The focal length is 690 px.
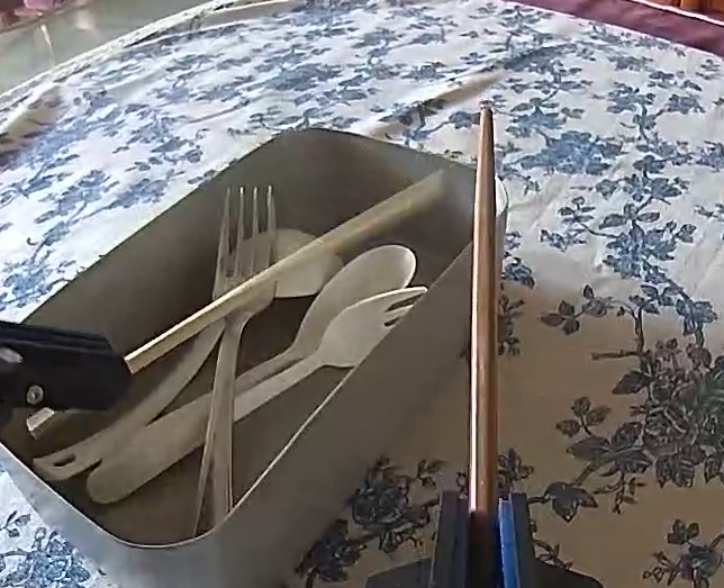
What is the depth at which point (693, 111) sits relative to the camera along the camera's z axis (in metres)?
0.464

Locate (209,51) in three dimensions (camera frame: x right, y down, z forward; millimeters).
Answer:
(-144, -220, 595)

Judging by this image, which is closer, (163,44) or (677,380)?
(677,380)

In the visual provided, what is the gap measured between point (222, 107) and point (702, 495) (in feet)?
1.351

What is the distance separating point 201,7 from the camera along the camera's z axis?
0.714m

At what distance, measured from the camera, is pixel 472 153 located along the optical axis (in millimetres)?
415

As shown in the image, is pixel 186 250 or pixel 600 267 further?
pixel 600 267

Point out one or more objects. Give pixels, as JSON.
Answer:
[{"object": "brown chopstick", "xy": [481, 306]}]

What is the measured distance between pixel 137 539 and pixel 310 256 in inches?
5.46

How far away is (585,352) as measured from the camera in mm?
280

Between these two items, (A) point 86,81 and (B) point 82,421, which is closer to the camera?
(B) point 82,421

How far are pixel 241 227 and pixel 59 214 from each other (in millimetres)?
155

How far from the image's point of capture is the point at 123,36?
0.663 metres

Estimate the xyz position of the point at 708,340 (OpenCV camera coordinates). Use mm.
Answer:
(153, 19, 280)

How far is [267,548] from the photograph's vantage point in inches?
7.40

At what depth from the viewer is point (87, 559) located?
0.217 meters

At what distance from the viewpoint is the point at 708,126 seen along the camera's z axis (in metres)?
0.446

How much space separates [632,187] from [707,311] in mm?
112
